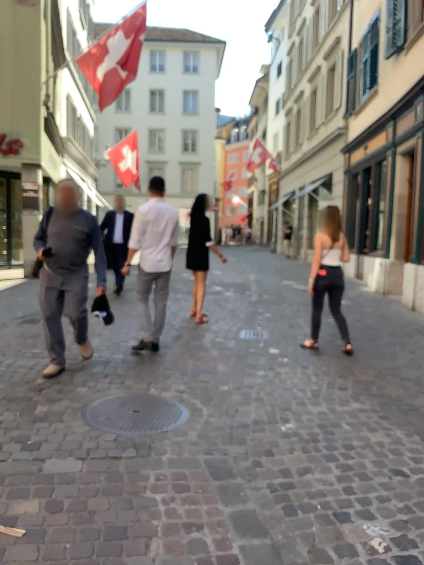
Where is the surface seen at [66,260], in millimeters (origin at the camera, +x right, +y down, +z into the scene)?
(-1232, -171, 3982)

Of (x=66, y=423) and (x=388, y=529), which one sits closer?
(x=388, y=529)

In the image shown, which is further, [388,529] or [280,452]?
[280,452]

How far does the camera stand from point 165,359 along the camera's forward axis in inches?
181

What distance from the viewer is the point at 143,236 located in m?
4.72

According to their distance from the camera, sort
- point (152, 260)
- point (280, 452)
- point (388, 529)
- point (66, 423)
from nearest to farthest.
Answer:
point (388, 529)
point (280, 452)
point (66, 423)
point (152, 260)

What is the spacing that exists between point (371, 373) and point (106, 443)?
8.35 feet

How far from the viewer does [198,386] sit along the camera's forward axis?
3885 millimetres

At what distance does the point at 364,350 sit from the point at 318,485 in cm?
276

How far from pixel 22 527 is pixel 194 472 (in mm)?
880

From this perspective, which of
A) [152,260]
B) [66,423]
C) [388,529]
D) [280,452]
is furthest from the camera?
[152,260]

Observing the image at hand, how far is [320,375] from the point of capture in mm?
4199

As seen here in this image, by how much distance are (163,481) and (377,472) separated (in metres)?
1.16

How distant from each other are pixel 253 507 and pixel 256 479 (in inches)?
9.7

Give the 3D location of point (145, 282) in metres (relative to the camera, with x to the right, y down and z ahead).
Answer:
(-0.68, 0.02, 4.78)

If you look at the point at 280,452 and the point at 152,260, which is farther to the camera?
the point at 152,260

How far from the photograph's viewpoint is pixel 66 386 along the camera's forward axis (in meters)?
3.71

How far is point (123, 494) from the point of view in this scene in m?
2.28

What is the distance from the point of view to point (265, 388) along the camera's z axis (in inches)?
152

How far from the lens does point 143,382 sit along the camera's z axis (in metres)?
3.93

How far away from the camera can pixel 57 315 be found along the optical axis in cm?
401

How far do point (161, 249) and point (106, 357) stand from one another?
1.17m

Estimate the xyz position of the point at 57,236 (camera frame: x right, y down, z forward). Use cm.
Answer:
(-130, -37, 396)
